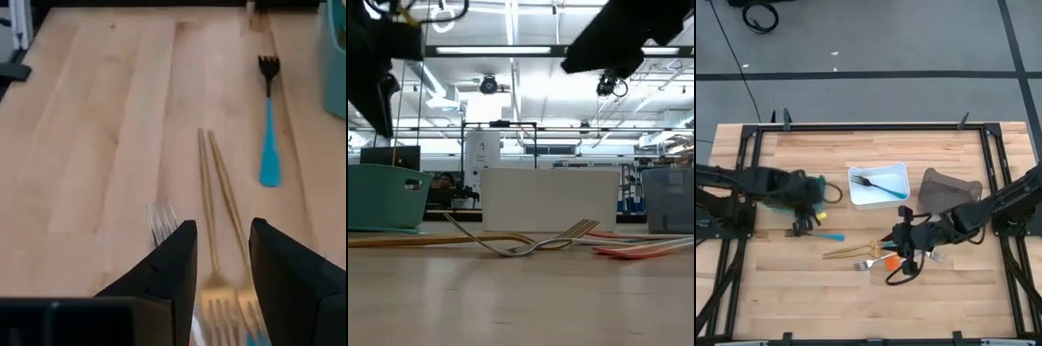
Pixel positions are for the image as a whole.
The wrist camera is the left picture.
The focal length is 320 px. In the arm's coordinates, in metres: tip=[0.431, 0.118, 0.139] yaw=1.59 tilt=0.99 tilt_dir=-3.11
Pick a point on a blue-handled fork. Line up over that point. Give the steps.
Blue-handled fork: pixel (269, 146)
Going straight down, the gripper lands at: (215, 323)
Offset right in the picture ~ 0.060 m
Offset up in the picture ~ 0.167 m
Picture right, in the arm's axes = (cos(yaw), sin(yaw)) = (cos(1.59), sin(1.59)) = (-0.019, 1.000)
Picture up, in the arm's axes = (-sin(yaw), cos(yaw)) = (-1.000, -0.019)
Move = offset right * picture right + offset up * picture up = 0.060 * (-0.019, 1.000) + 0.167 * (-1.000, -0.019) = (-0.168, 0.057) m
Target = tip + move = (0.431, 0.118) + (-0.168, 0.057) = (0.263, 0.175) m
Distance to move = sqrt((-0.168)**2 + 0.057**2) = 0.177 m
Lined up already (within 0.02 m)? 0.177 >= 0.02, so no
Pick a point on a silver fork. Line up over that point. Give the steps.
Silver fork: pixel (163, 222)
Going straight down, the gripper lands at: (215, 323)
Offset right in the picture ~ -0.043 m
Offset up in the picture ~ 0.082 m
Picture right, in the arm's axes = (cos(yaw), sin(yaw)) = (cos(1.59), sin(1.59)) = (-0.019, 1.000)
Picture up, in the arm's axes = (-sin(yaw), cos(yaw)) = (-1.000, -0.019)
Move = offset right * picture right + offset up * picture up = -0.043 * (-0.019, 1.000) + 0.082 * (-1.000, -0.019) = (-0.081, -0.045) m
Target = tip + move = (0.431, 0.118) + (-0.081, -0.045) = (0.350, 0.073) m
Distance to move = sqrt((-0.081)**2 + (-0.045)**2) = 0.093 m
Lined up already (within 0.02 m)? 0.093 >= 0.02, so no
